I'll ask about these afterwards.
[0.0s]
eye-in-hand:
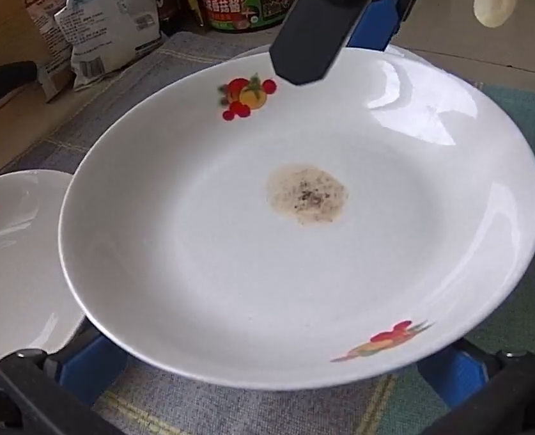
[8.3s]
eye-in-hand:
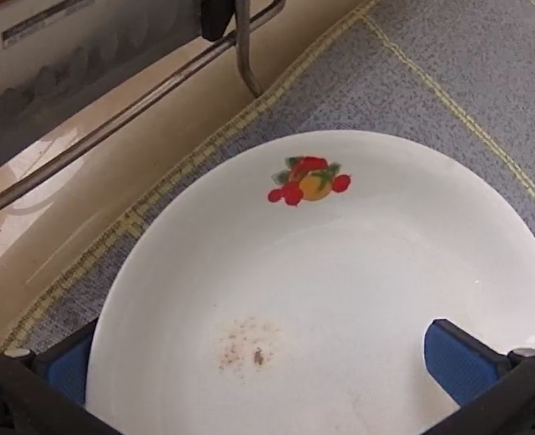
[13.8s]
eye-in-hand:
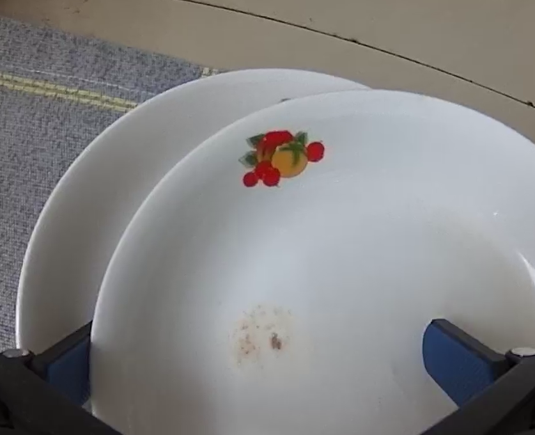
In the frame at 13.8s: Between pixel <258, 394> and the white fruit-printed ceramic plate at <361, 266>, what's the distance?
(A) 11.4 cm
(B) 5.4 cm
B
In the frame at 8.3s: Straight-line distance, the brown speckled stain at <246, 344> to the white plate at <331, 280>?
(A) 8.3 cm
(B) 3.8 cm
B
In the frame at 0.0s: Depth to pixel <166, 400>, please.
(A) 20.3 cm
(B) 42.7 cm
A
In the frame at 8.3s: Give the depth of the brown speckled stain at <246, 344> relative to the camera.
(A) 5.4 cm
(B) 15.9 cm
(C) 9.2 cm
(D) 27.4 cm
B
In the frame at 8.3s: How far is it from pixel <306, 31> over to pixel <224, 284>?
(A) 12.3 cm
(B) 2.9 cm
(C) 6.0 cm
A
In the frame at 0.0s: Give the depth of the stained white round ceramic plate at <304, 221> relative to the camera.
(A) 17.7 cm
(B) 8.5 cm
A
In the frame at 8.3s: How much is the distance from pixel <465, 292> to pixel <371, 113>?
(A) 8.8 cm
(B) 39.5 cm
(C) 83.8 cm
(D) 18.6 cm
A
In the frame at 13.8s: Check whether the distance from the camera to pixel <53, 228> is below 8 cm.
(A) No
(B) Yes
A
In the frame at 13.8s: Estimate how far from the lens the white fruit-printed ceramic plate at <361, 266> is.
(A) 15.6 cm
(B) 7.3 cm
A
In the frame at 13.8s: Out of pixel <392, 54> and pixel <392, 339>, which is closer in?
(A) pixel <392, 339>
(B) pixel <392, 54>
A
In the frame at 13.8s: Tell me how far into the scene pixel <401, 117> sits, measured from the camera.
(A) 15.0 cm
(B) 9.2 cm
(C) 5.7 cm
A
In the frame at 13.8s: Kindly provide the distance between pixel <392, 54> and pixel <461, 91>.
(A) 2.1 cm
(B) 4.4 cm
B
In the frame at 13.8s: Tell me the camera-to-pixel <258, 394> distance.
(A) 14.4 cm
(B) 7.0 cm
A
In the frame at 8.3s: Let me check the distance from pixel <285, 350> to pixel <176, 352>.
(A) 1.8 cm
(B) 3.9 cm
B
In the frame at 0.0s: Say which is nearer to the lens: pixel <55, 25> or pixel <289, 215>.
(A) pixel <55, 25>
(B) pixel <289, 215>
B
